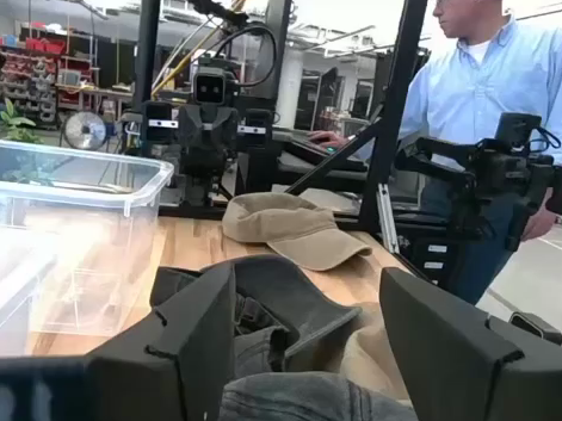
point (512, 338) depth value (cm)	6.6
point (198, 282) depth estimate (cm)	9.1
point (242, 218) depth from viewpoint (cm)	60.1
